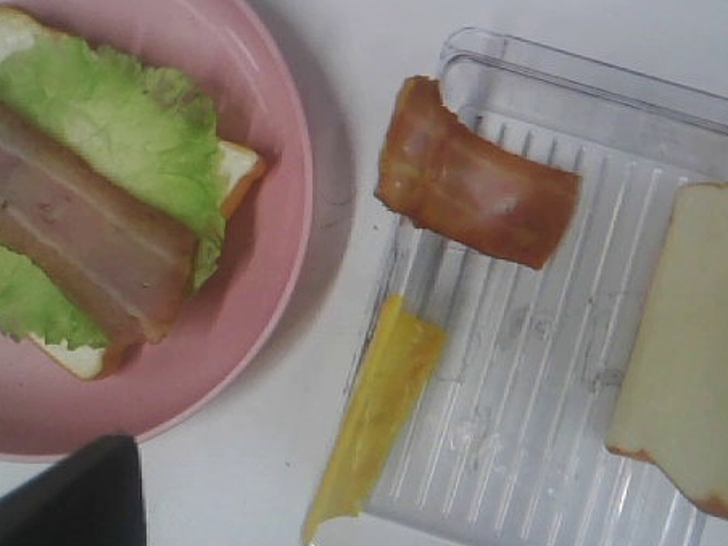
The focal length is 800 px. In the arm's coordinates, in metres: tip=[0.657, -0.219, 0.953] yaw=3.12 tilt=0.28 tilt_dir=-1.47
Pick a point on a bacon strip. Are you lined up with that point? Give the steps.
Bacon strip: pixel (110, 250)
Spot straight below the gripper: (457, 323)
Offset right in the picture ≈ -0.128 m
Offset up in the picture ≈ 0.028 m
Picture right, in the arm's axes = (cos(yaw), sin(yaw)) = (cos(3.12), sin(3.12)) = (-1.000, 0.022)
Picture up, in the arm's axes = (-sin(yaw), cos(yaw)) = (-0.022, -1.000)
Move = offset right · picture right + offset up · picture up = -0.128 · (-1.000, 0.022) + 0.028 · (-0.022, -1.000) = (0.127, -0.031) m
New position = tip + move = (0.657, -0.219) + (0.127, -0.031) = (0.784, -0.250) m
Length of the move = √(0.127² + (-0.031)²) = 0.131 m
Lined up (within 0.02 m)? 0.131 ≥ 0.02, so no
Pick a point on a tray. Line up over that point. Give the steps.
Tray: pixel (501, 516)
Spot straight below the gripper: (457, 323)
Offset right in the picture ≈ 0.019 m
Offset up in the picture ≈ -0.077 m
Picture right, in the arm's axes = (cos(yaw), sin(yaw)) = (cos(3.12), sin(3.12)) = (-1.000, 0.022)
Picture up, in the arm's axes = (-sin(yaw), cos(yaw)) = (-0.022, -1.000)
Move = offset right · picture right + offset up · picture up = 0.019 · (-1.000, 0.022) + (-0.077) · (-0.022, -1.000) = (-0.017, 0.077) m
New position = tip + move = (0.657, -0.219) + (-0.017, 0.077) = (0.640, -0.142) m
Length of the move = √((-0.017)² + 0.077²) = 0.079 m
Lined up before moving (within 0.02 m)? 0.079 ≥ 0.02, so no
